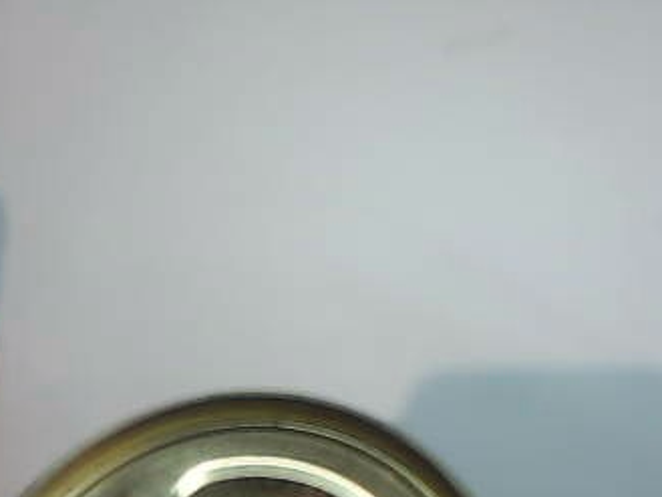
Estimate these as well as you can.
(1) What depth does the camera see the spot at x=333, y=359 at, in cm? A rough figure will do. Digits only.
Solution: 26
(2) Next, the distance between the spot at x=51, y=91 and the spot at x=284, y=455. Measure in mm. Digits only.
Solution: 262
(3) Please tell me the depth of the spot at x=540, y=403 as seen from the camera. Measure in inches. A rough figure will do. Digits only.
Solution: 10
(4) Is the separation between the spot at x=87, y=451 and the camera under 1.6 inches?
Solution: No
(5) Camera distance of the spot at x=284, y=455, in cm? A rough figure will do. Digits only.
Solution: 9
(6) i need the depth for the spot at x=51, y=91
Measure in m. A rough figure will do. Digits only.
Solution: 0.33
